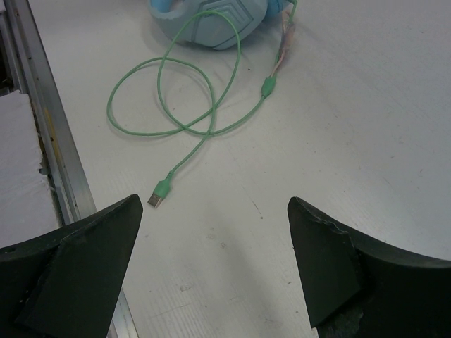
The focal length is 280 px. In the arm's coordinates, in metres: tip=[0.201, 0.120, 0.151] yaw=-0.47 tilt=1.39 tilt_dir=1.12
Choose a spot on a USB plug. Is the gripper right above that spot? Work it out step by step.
USB plug: at (160, 193)
Where the gripper would land: (231, 257)
Error right in the picture ≈ -0.078 m
Error up in the picture ≈ 0.068 m
Picture right, in the arm's axes = (cos(yaw), sin(yaw)) = (cos(-0.47), sin(-0.47)) = (0.892, -0.453)
Picture up, in the arm's axes = (-sin(yaw), cos(yaw)) = (0.453, 0.892)
Move = error right · picture right + error up · picture up = -0.078 · (0.892, -0.453) + 0.068 · (0.453, 0.892) = (-0.039, 0.096) m
New position = tip + move = (0.201, 0.120) + (-0.039, 0.096) = (0.162, 0.216) m
Length of the move = √((-0.039)² + 0.096²) = 0.104 m
Lined up (within 0.02 m)? 0.104 ≥ 0.02, so no
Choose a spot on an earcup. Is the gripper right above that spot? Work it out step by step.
Earcup: at (219, 21)
Where the gripper would land: (231, 257)
Error right in the picture ≈ -0.012 m
Error up in the picture ≈ 0.279 m
Picture right, in the arm's axes = (cos(yaw), sin(yaw)) = (cos(-0.47), sin(-0.47)) = (0.892, -0.453)
Picture up, in the arm's axes = (-sin(yaw), cos(yaw)) = (0.453, 0.892)
Move = error right · picture right + error up · picture up = -0.012 · (0.892, -0.453) + 0.279 · (0.453, 0.892) = (0.116, 0.254) m
New position = tip + move = (0.201, 0.120) + (0.116, 0.254) = (0.317, 0.374) m
Length of the move = √(0.116² + 0.254²) = 0.279 m
Lined up (within 0.02 m)? 0.279 ≥ 0.02, so no
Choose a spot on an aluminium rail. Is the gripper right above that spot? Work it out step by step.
Aluminium rail: at (42, 134)
Where the gripper would land: (231, 257)
Error right in the picture ≈ -0.259 m
Error up in the picture ≈ 0.166 m
Picture right, in the arm's axes = (cos(yaw), sin(yaw)) = (cos(-0.47), sin(-0.47)) = (0.892, -0.453)
Picture up, in the arm's axes = (-sin(yaw), cos(yaw)) = (0.453, 0.892)
Move = error right · picture right + error up · picture up = -0.259 · (0.892, -0.453) + 0.166 · (0.453, 0.892) = (-0.156, 0.265) m
New position = tip + move = (0.201, 0.120) + (-0.156, 0.265) = (0.045, 0.385) m
Length of the move = √((-0.156)² + 0.265²) = 0.308 m
Lined up (within 0.02 m)? 0.308 ≥ 0.02, so no
